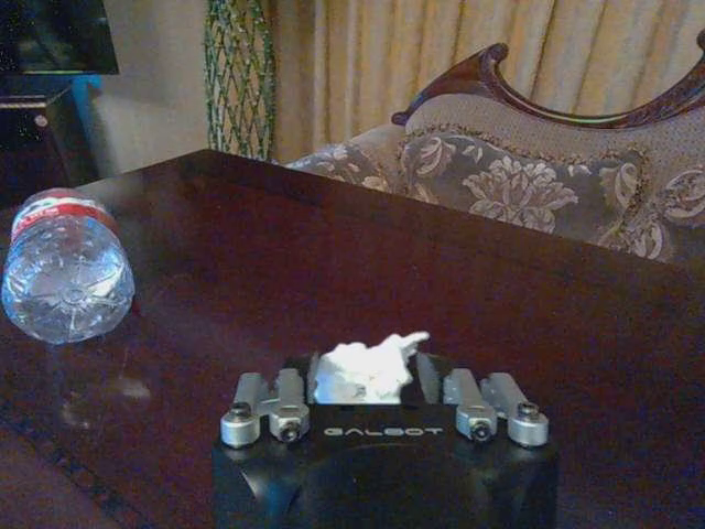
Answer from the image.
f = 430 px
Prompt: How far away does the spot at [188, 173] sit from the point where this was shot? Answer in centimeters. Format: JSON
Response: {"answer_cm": 51.7}

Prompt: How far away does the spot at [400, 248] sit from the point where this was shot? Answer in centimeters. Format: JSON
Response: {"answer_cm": 38.0}

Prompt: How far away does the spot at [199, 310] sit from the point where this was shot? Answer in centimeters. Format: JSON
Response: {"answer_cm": 30.2}

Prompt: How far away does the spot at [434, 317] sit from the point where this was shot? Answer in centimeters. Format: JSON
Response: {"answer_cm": 30.1}

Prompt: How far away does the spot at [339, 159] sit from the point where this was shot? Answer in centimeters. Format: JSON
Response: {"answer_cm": 127.1}

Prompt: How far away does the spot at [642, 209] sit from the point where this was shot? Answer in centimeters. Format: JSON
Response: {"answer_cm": 114.6}

